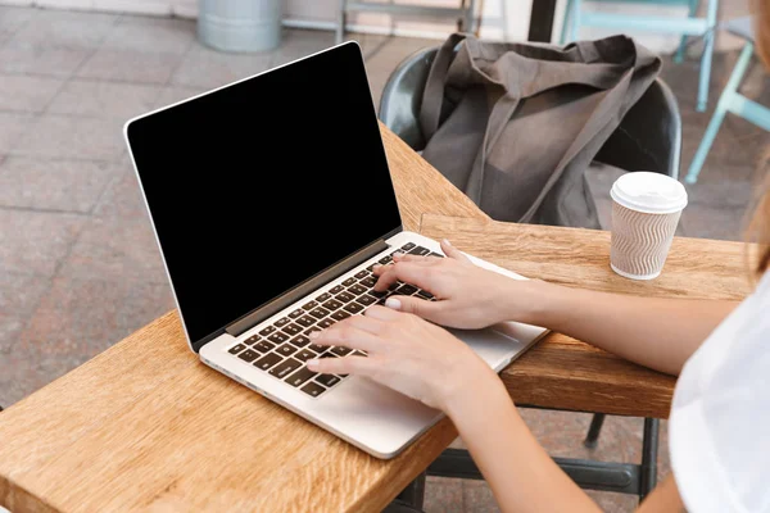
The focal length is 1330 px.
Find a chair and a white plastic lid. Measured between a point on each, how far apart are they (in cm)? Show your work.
Chair: at (620, 150), depth ≈ 187.8 cm
White plastic lid: at (650, 193), depth ≈ 131.3 cm
Offset across the image ≈ 11.2 cm
Depth offset = 187.8 - 131.3 = 56.5 cm
Distance = sqrt(offset across the image^2 + depth offset^2) = sqrt(11.2^2 + 56.5^2) = 57.6 cm
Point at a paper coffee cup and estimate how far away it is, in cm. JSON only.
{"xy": [643, 222], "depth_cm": 131.4}
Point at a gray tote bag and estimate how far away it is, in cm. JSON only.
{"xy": [528, 121], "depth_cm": 178.3}
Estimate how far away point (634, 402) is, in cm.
121.4
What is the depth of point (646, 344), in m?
1.216
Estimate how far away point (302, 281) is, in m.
1.264
